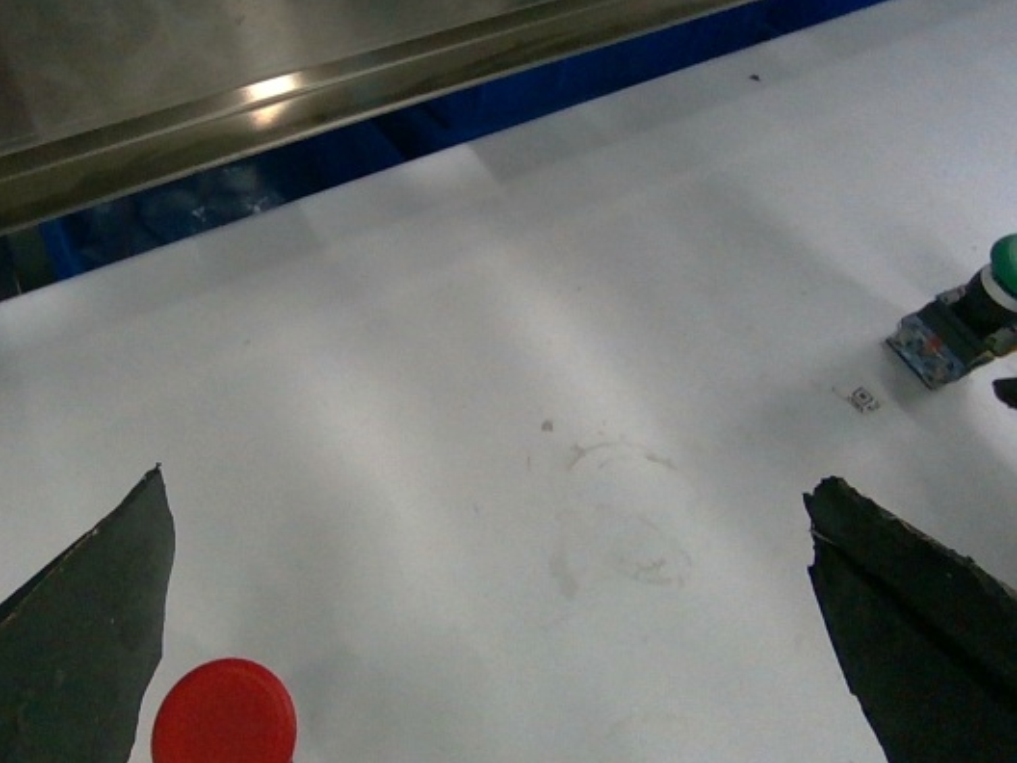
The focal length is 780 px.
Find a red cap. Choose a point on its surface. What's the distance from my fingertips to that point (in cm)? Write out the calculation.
Where the fingertips would meet: at (484, 521), depth ≈ 10.0 cm
Red cap: at (228, 723), depth ≈ 20.4 cm
Forward = object depth - fingertip depth = 20.4 - 10.0 = 10.4 cm
Right of the fingertips ≈ -5.9 cm
Down from the fingertips ≈ 7.8 cm
Straight-line distance = √(forward² + right² + down²) = √(10.4² + (-5.9)² + 7.8²) = 14.3 cm
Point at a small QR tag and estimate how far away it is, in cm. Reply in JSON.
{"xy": [865, 401], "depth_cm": 36.7}
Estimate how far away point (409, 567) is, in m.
0.308
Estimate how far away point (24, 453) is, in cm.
32.2
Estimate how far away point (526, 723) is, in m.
0.279
